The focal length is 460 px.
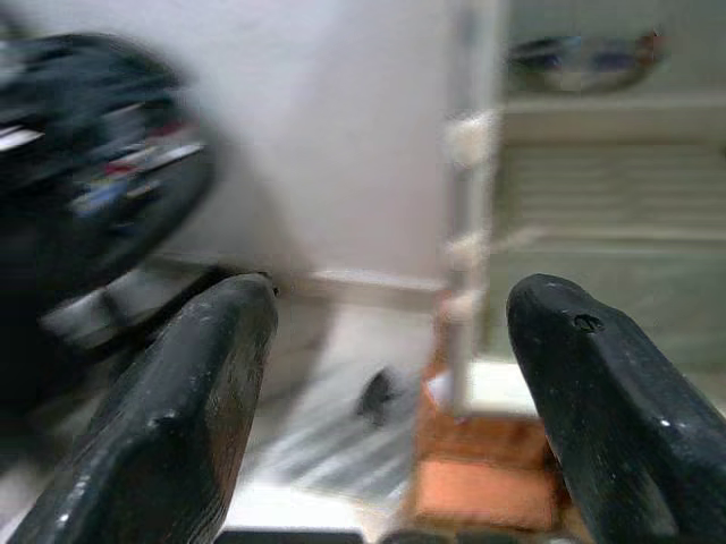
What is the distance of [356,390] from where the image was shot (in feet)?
3.174

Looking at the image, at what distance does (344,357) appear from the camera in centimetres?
103.6

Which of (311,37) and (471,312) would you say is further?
(311,37)

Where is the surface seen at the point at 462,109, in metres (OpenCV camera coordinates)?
(0.085, -0.143, 0.401)

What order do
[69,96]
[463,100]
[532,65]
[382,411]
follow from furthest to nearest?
[382,411], [69,96], [532,65], [463,100]

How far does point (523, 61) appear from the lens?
49.7 cm

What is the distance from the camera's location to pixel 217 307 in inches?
2.95

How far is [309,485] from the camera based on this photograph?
32.83 inches

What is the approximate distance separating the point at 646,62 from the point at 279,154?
0.697 metres

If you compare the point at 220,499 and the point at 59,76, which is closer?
the point at 220,499

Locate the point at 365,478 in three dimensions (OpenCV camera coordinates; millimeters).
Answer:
(0, 379, 835)

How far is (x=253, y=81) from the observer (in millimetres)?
896

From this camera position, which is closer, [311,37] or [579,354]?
[579,354]

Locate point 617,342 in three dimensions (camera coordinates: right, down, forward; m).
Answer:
(0.037, 0.010, 0.067)

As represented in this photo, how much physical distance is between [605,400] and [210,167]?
888mm

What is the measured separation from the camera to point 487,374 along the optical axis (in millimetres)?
697

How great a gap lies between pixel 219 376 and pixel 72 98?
0.901 meters

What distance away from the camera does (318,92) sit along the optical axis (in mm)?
876

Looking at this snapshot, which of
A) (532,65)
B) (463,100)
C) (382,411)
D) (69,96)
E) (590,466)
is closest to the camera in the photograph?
(590,466)

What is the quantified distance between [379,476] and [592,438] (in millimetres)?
846

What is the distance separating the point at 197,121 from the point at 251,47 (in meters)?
0.211

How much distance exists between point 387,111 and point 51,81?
578mm

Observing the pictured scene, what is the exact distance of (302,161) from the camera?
3.168 ft
